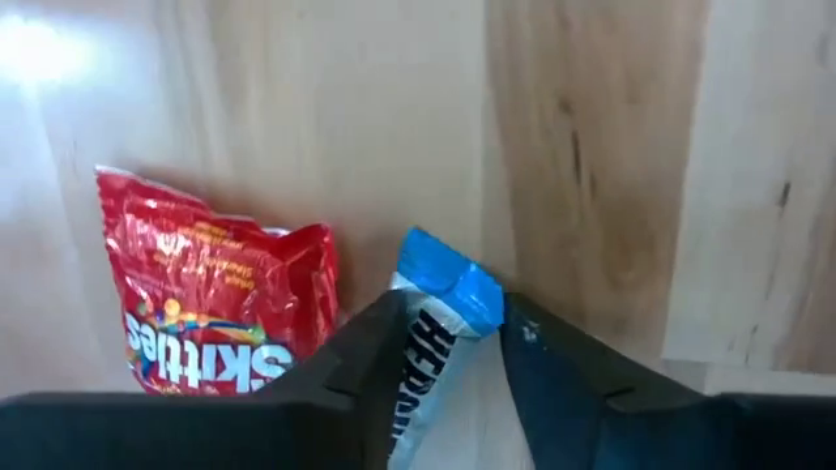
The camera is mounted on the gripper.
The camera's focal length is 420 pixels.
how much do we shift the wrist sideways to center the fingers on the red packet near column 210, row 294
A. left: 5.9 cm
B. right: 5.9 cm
A
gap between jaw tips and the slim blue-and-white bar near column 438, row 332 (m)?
0.017 m
